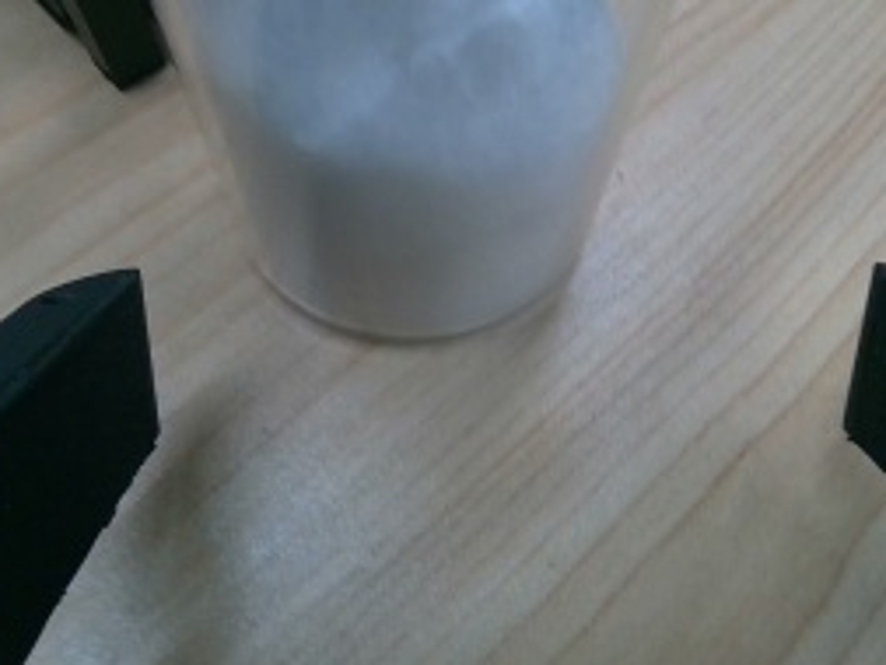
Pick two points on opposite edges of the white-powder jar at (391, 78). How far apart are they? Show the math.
Real span ≈ 5.3 cm
Endpoints: (225, 135), (603, 7)
Span in pixels = √((603 - 225)² + (135 - 7)²) = 399 px
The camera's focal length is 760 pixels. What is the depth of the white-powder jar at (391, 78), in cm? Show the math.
Distance from the camera = focal length · real span / span in pixels = 760 · 5.3 / 399 = 10.1 cm
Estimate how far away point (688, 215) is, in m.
0.155
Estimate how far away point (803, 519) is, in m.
0.126
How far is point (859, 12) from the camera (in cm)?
18.6
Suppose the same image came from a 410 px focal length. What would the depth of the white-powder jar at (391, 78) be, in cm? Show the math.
Distance from the camera = focal length · real span / span in pixels = 410 · 5.3 / 399 = 5.4 cm
